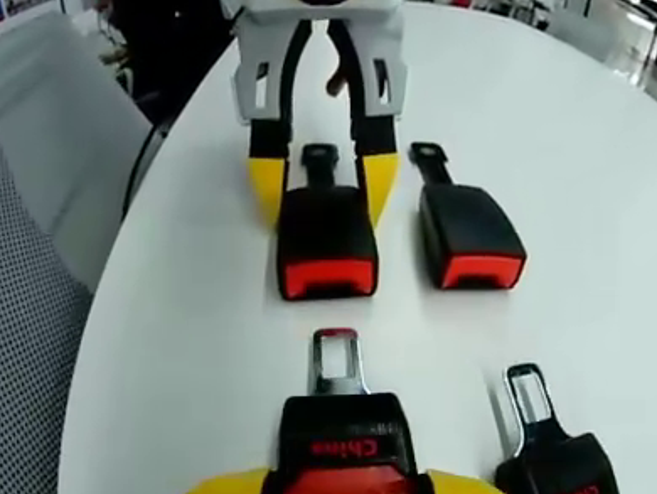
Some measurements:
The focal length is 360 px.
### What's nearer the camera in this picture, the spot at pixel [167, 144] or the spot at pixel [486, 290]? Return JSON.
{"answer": "spot at pixel [486, 290]"}

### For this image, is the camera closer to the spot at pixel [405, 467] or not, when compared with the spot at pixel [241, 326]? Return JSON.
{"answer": true}

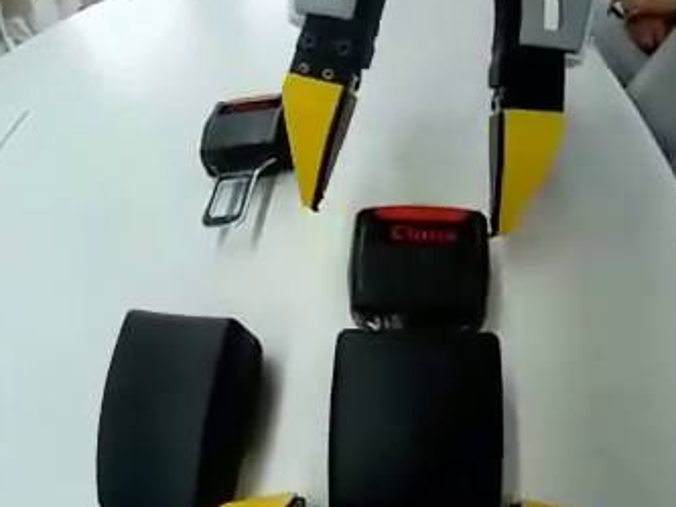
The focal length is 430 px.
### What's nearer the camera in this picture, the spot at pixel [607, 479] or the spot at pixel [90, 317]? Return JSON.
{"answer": "spot at pixel [607, 479]"}

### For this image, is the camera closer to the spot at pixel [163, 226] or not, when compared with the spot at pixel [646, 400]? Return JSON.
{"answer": false}

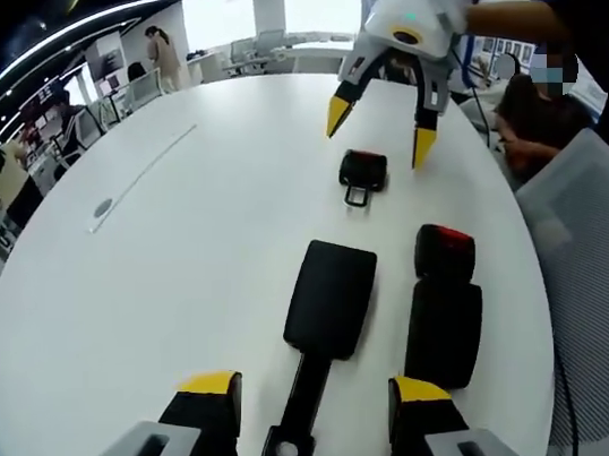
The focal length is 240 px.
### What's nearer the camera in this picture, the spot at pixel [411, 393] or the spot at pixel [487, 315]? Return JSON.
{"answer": "spot at pixel [411, 393]"}

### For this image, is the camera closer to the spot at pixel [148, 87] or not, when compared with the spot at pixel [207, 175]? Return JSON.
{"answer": false}

